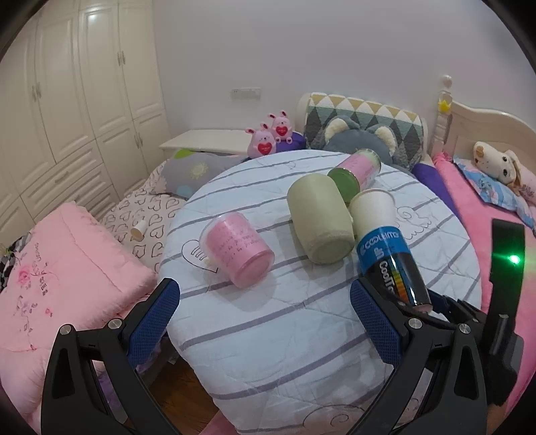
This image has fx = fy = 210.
> If the pink cup seen at (229, 240) were in the middle of the frame, which direction, left or right, would the camera turn to put the pale green matte cup seen at (319, 212) there instead?
Right.
> If x increases rightward in the image, is the image x of the pink cup seen at (229, 240) minus the image x of the pale green matte cup seen at (319, 212) negative or positive?
Negative.
> Which way should the camera pan to bring the white cup seen at (373, 209) to the centre of the view, left or right?
Right.
